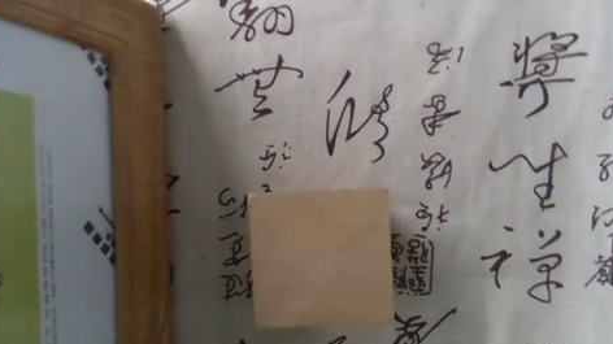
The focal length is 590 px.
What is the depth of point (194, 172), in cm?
31.7
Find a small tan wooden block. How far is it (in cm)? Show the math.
Location: (322, 273)
Endpoints: (252, 261), (390, 255)
Span in the image = sqrt((390 - 252)**2 + (261 - 255)**2) = 138 px
Physical span ~ 6.2 cm
Depth = focal length * physical span / span in the image = 590 * 6.2 / 138 = 26.5 cm
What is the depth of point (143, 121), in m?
0.298
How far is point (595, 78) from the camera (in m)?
0.314
